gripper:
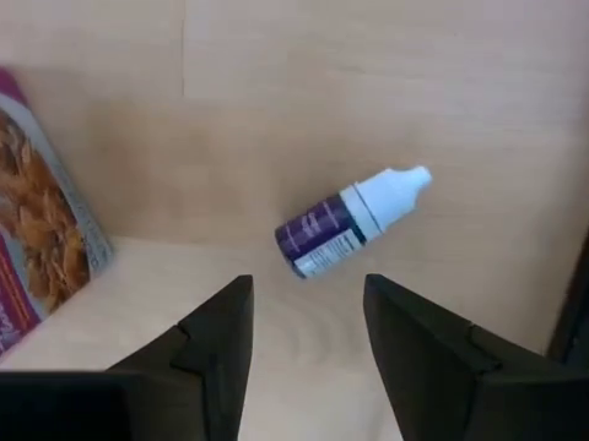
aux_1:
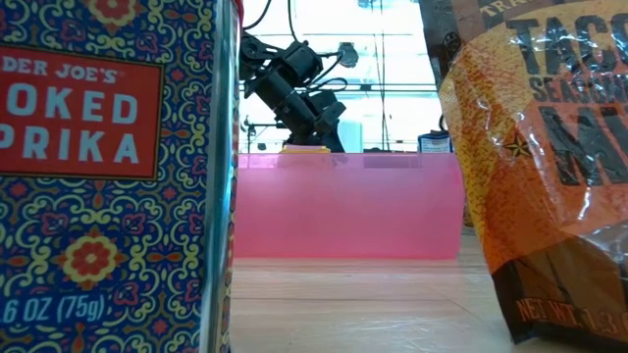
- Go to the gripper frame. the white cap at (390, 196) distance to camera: 0.13 metres
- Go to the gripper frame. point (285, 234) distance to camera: 0.12 metres
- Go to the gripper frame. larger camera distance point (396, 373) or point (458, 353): point (396, 373)
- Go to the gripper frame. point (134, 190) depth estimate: 0.13 metres
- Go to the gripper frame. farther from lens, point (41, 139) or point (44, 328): point (44, 328)
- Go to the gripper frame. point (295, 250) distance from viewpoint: 0.12 metres
